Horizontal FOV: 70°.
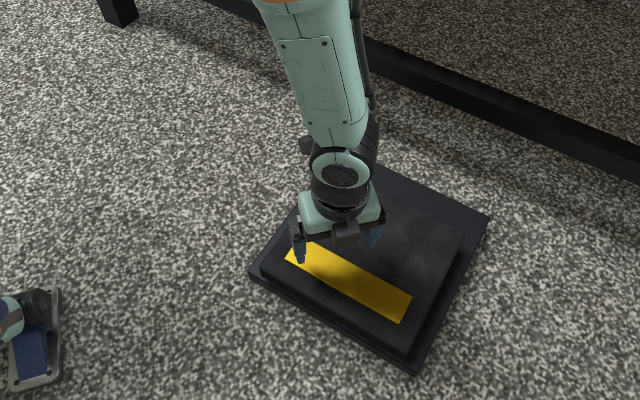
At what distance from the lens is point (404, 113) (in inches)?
39.68

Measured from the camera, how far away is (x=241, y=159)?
0.934 metres

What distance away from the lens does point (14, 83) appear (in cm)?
103.3

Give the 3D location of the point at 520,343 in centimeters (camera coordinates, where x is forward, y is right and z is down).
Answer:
(75.0, 33.0, 23.6)

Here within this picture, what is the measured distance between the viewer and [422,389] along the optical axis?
2.330 feet

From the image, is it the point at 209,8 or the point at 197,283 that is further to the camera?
the point at 209,8

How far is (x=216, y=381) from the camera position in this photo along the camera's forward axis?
2.332 ft

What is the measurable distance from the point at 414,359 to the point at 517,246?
30.6 cm

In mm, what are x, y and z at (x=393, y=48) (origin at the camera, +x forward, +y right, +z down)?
(793, 128, -263)

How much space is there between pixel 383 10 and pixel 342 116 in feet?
3.008

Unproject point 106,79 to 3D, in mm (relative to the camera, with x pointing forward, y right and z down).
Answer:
(1045, -489, -276)

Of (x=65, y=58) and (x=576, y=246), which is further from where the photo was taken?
(x=65, y=58)

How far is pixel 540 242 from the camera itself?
2.781 feet

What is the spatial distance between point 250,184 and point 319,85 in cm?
55.6

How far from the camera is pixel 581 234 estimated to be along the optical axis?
85.8 cm

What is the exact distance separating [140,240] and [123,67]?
18.38 inches

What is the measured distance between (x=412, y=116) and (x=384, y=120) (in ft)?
0.210

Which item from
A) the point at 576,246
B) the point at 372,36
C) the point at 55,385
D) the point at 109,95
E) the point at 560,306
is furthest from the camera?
the point at 372,36

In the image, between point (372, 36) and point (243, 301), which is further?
point (372, 36)

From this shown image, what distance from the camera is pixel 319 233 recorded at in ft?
1.855

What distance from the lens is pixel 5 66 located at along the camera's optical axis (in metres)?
1.061

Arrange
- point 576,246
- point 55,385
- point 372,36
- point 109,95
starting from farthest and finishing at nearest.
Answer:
point 372,36
point 109,95
point 576,246
point 55,385

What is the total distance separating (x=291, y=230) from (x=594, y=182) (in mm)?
681
